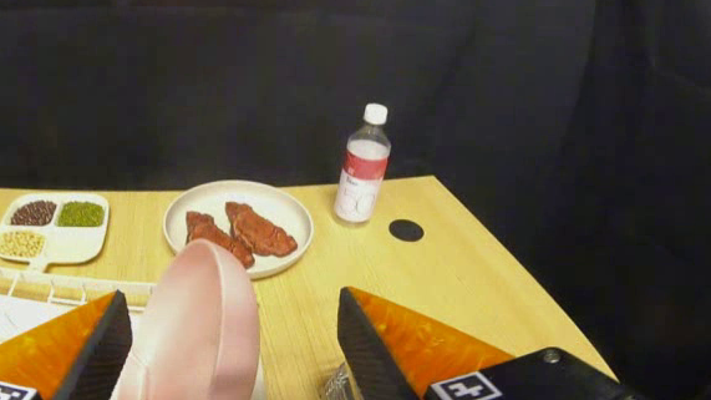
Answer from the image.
<question>What distance separates the small bottle near 362,166 from the camera? Answer in a sentence.</question>
<answer>It's about 20.5 inches away.</answer>
<question>What's the z-distance of the surface at 278,168 from the camera? Tell me briefly.</question>
<answer>Approximately 27.2 inches.</answer>
<question>distance between the small bottle near 362,166 and the surface at 36,271? Tell me briefly.</question>
<answer>About 16.5 inches apart.</answer>
<question>From the camera, how far is the surface at 260,141? Tell me briefly.</question>
<answer>Maybe 25.4 inches.</answer>
